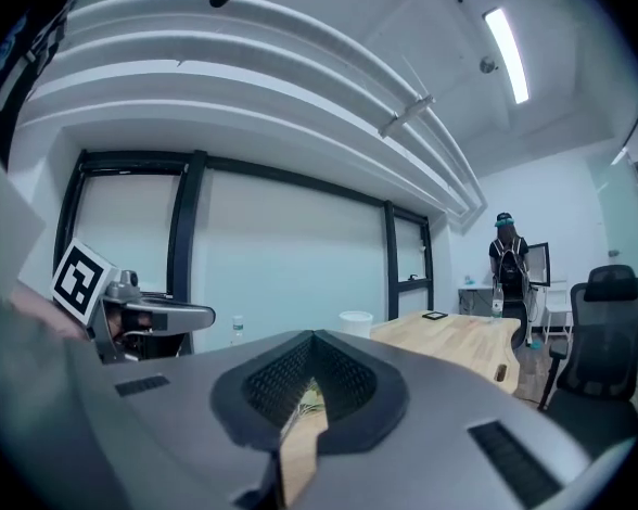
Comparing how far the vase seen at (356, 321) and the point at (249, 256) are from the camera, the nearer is the vase seen at (356, 321).
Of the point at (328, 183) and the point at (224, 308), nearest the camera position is the point at (224, 308).
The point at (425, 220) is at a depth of 2.01 meters.
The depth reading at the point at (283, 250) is 1.10 meters.
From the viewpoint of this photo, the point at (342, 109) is 0.87 meters away.
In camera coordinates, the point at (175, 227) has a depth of 0.70 meters.
